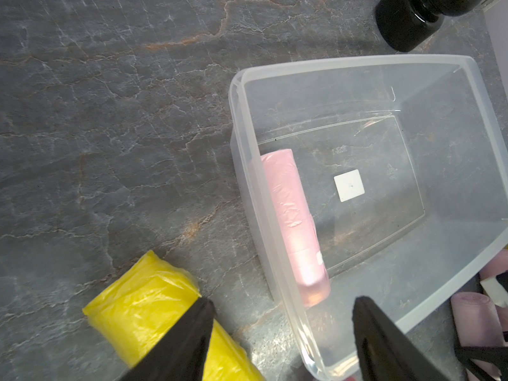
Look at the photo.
<question>Which sideways direction, as seen in the image, moves the gripper toward the white sticker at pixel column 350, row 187?</question>
<answer>Right.</answer>
<question>right or left: gripper position relative to the yellow plastic roll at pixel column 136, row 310 in the photo?</question>
<answer>Right.</answer>
<question>How must the storage box at pixel column 392, row 116 translate in the camera frame (left/right, up/down, forward/back) to arrive where the white sticker at pixel column 350, row 187 is? Roughly is fine.</question>
<answer>0.08 meters to the left, 0.10 meters down and 0.05 meters back.</answer>
